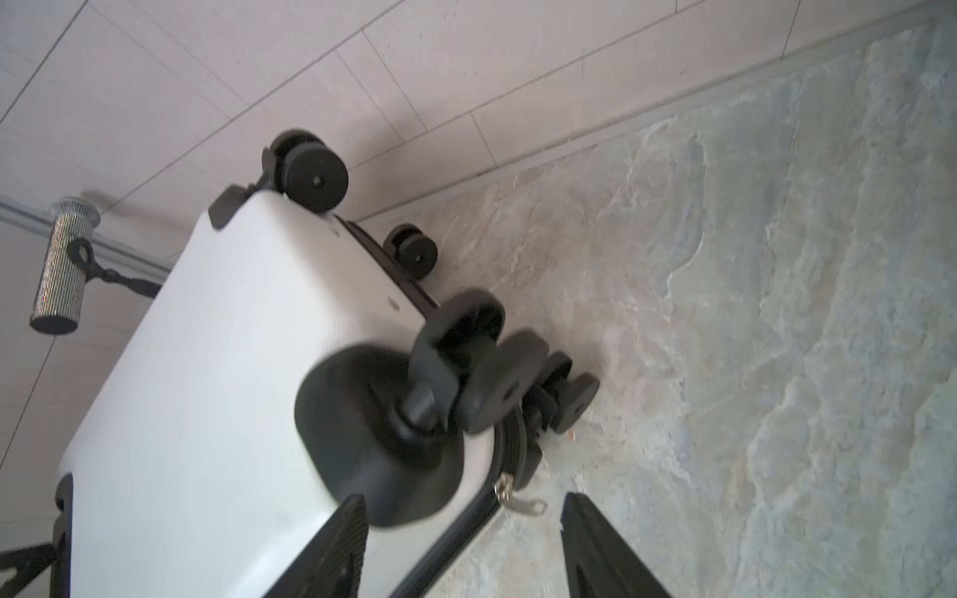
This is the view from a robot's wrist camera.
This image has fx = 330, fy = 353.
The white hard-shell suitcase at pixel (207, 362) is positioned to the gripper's left.
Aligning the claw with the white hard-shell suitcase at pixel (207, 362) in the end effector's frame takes 16.9 cm to the left and 3.5 cm down.
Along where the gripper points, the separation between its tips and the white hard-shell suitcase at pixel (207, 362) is 11.5 cm.
